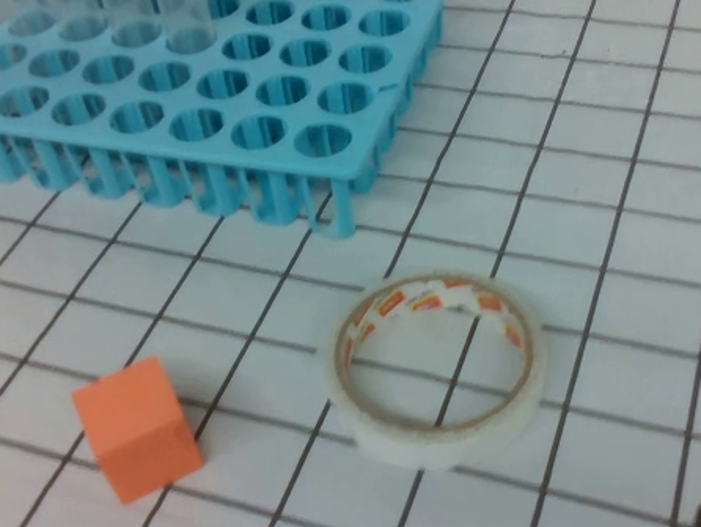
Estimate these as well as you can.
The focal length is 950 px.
**Does the width of the tape roll at (393, 439) exceed 0.05 metres? Answer yes or no.**
yes

**depth of the tape roll at (393, 439)
Report lengths in metres.**
0.374

